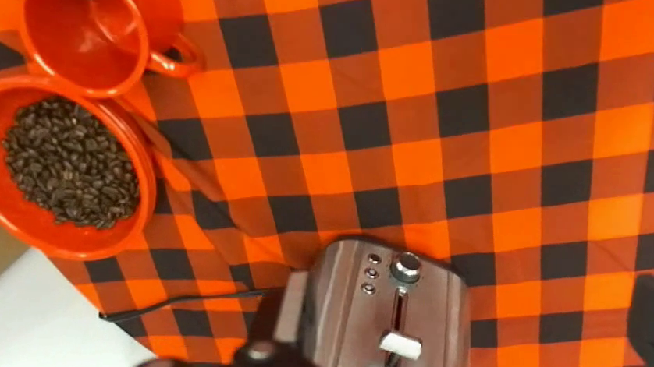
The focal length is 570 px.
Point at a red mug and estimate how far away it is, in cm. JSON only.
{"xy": [100, 28], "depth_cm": 44.5}
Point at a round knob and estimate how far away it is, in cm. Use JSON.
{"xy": [405, 268], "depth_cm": 48.3}
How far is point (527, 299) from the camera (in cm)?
54.1
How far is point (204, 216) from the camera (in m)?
0.533
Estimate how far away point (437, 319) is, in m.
0.466
